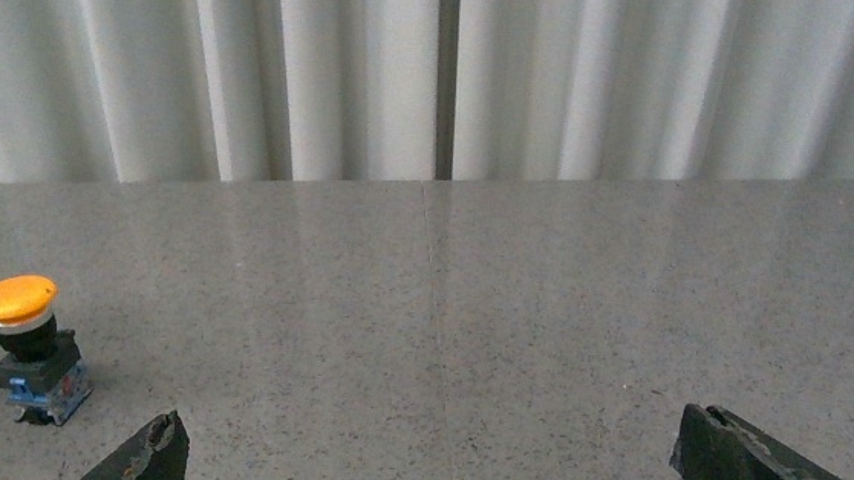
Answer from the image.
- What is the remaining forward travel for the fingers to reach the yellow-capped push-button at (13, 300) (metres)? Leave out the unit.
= 0.180
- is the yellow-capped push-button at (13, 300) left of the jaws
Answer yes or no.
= Yes
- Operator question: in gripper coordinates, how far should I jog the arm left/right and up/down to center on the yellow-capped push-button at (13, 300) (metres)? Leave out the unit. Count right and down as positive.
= -0.183, 0.084
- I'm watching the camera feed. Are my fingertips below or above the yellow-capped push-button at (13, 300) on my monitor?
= Below
